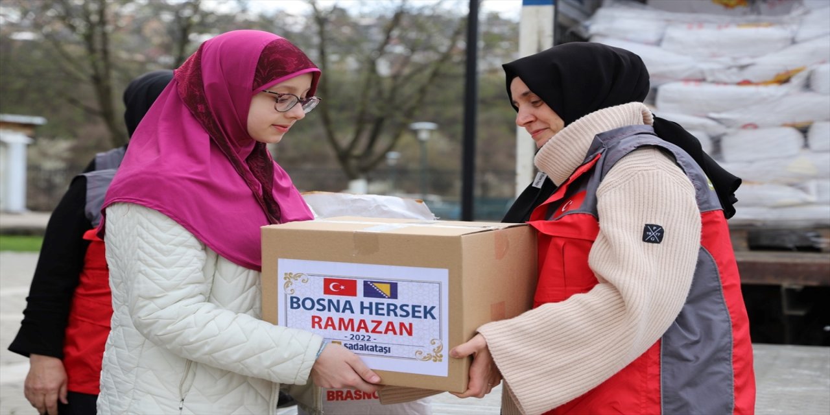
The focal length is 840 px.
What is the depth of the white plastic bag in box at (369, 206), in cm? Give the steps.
Opposite edges: (307, 204), (429, 207)
Real size ≈ 36.4 cm
Apparent size = √((429 − 307)² + (207 − 204)²) = 122 px
Distance = focal length × real size ÷ apparent size = 840 × 36.4 ÷ 122 = 250.6 cm
